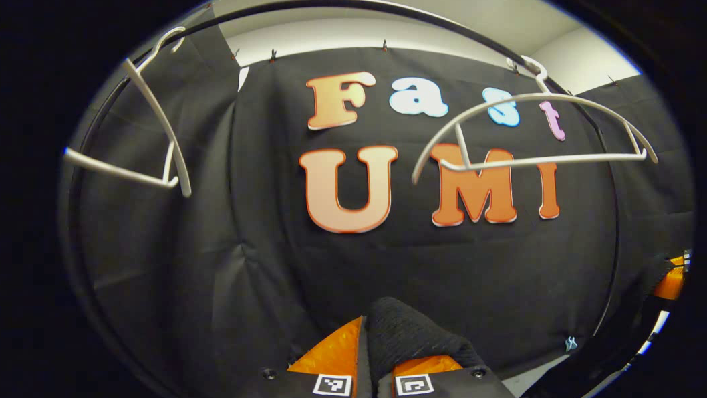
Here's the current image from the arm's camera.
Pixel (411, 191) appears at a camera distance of 28.5in.
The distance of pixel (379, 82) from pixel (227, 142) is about 26.6in.
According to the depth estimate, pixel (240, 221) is 28.0in from the camera.
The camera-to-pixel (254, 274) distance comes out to 27.1in.
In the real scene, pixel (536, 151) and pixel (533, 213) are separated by 12.7in, point to point.
